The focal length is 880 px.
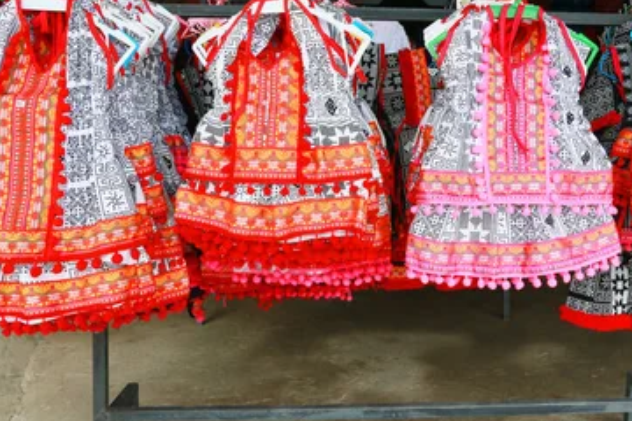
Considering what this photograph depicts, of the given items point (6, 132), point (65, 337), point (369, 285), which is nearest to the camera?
point (6, 132)

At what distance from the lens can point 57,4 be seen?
2198 millimetres

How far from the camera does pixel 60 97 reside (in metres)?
2.14

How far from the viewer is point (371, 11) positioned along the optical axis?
2.95 m

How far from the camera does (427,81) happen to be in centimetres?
262

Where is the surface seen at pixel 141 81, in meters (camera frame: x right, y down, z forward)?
(-0.46, -0.34, 2.37)

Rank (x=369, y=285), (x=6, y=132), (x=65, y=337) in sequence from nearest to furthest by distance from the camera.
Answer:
(x=6, y=132), (x=369, y=285), (x=65, y=337)

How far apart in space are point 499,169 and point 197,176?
75cm

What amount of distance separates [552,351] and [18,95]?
10.2 ft

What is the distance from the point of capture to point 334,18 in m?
2.24

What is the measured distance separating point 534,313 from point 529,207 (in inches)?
119

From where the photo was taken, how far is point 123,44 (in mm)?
2238

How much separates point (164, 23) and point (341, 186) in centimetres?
76

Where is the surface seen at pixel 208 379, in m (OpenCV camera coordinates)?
(-0.49, 0.77, 4.15)

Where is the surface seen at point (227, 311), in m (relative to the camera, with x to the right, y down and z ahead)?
(-0.51, 0.59, 5.26)

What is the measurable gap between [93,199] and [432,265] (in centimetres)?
82

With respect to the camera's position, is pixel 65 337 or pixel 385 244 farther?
pixel 65 337

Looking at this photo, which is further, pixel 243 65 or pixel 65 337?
pixel 65 337

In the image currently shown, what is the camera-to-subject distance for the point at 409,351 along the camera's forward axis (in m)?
4.46

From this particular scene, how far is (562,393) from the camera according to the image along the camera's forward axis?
12.7ft

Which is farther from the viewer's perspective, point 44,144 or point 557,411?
point 557,411

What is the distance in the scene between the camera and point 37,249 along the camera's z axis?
80.0 inches

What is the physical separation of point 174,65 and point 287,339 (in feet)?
7.66
